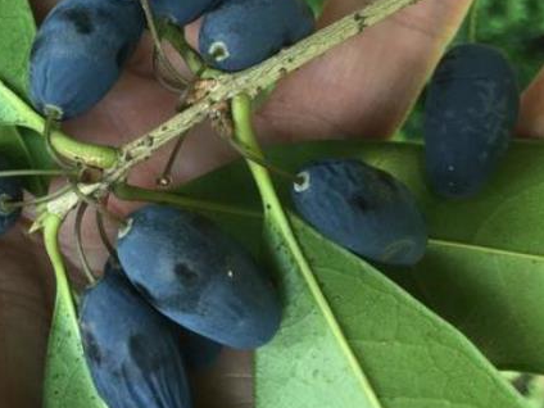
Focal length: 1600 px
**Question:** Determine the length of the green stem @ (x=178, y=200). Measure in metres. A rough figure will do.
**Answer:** 0.02

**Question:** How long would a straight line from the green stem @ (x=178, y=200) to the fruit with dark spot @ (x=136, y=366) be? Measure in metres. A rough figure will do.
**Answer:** 0.03

